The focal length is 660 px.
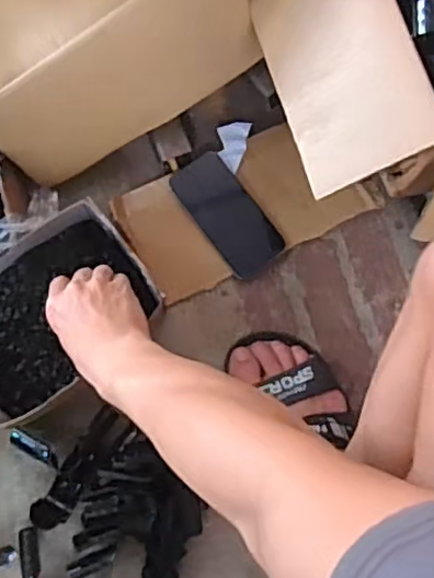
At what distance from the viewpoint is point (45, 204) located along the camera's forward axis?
72.0cm

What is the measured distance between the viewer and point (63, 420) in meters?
0.691

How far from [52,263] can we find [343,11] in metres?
0.386

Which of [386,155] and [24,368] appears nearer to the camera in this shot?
[386,155]

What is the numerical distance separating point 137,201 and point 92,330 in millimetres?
240

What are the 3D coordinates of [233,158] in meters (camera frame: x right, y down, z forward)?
(0.020, -0.158, 0.768)

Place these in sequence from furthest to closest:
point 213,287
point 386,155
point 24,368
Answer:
point 213,287 → point 24,368 → point 386,155

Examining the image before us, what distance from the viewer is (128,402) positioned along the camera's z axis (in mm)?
494

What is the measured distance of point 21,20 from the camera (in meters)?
0.726

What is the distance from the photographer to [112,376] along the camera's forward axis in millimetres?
528

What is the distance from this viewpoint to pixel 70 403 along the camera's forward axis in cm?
68.9

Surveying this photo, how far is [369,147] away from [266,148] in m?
0.209

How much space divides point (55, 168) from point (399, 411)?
0.475 m

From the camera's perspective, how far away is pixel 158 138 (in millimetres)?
744

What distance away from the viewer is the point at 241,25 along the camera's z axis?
66.4 centimetres

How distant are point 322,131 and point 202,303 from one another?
244 millimetres

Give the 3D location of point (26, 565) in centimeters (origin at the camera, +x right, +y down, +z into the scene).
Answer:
(-19.0, 27.1, 68.1)

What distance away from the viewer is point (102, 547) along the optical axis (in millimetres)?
687

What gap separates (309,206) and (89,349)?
33.6 centimetres

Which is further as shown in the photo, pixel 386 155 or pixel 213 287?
pixel 213 287

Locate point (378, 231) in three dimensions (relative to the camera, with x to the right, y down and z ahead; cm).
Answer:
(18.9, -7.1, 77.4)

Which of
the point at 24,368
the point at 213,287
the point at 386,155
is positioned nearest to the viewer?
the point at 386,155

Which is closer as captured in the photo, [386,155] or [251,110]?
[386,155]
